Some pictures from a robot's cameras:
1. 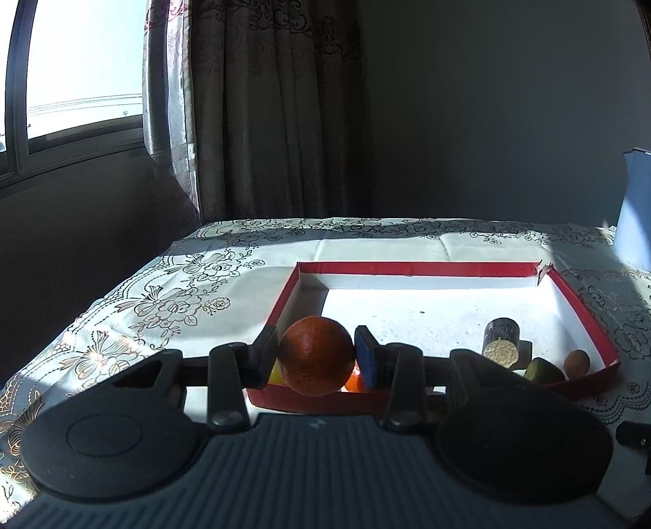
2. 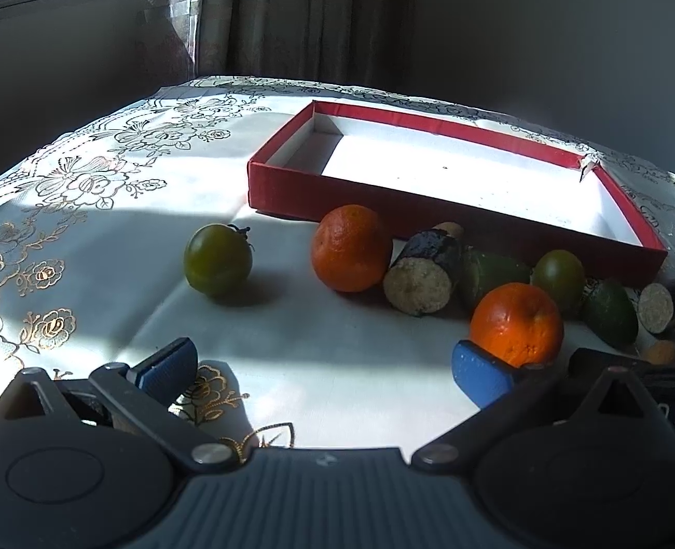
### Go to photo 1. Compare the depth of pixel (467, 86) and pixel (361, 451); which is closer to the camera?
pixel (361, 451)

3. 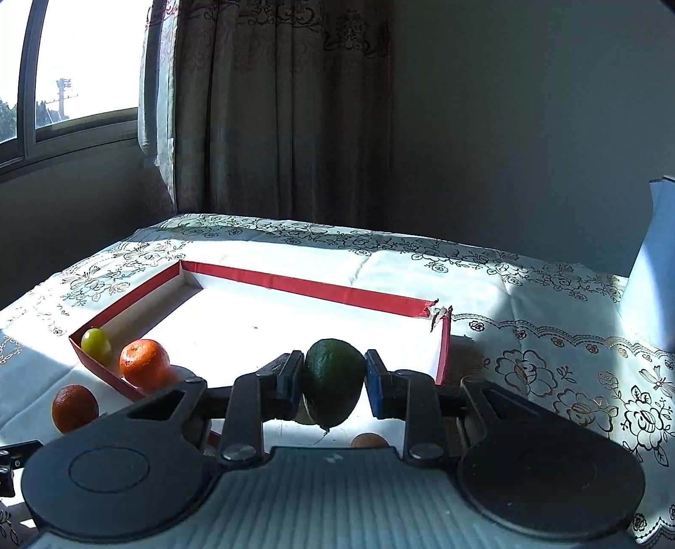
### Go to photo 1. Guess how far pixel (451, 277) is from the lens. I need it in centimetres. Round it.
33 cm

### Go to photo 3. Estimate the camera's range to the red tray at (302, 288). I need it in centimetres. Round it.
33 cm

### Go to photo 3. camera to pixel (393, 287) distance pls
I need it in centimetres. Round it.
40 cm

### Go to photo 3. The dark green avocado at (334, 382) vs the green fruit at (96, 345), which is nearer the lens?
the dark green avocado

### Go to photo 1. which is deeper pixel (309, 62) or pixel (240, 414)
pixel (309, 62)

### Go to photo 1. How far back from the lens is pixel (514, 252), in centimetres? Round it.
42 cm

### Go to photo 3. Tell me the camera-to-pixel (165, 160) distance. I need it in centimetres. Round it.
66 cm

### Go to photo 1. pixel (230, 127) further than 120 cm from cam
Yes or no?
no

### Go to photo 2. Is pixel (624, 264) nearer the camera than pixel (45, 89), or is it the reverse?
pixel (624, 264)

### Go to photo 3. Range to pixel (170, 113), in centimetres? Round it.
61 cm

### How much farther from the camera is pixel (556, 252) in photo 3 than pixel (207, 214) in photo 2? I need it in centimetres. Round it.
72 cm

